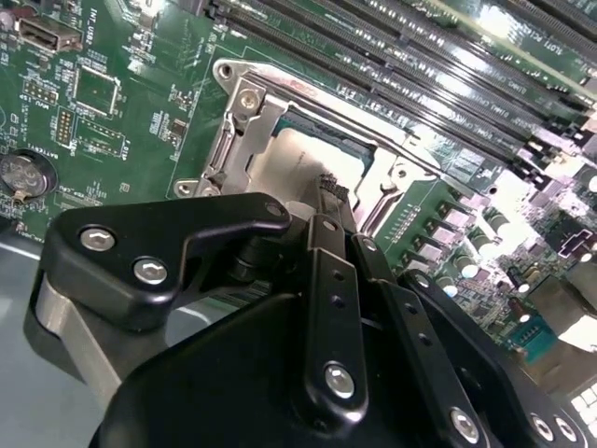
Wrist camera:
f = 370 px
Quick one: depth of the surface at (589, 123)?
5.3 inches
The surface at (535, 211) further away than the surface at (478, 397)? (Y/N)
Y
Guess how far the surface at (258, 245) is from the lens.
4.2 inches
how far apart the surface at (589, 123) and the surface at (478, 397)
4.3 inches
